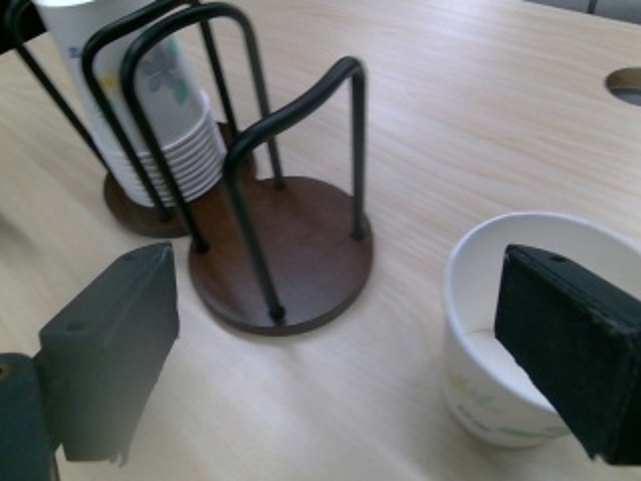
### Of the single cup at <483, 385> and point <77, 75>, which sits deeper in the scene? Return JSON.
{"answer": "point <77, 75>"}

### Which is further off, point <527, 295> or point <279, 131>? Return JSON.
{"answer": "point <279, 131>"}

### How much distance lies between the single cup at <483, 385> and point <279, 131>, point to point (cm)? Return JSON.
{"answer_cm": 10.1}

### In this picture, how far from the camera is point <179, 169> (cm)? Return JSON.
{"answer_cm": 25.3}

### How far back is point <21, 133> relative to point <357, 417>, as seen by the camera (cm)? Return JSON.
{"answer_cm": 16.3}

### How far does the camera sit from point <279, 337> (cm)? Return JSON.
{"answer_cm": 22.6}

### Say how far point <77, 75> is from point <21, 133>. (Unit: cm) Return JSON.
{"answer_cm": 20.5}

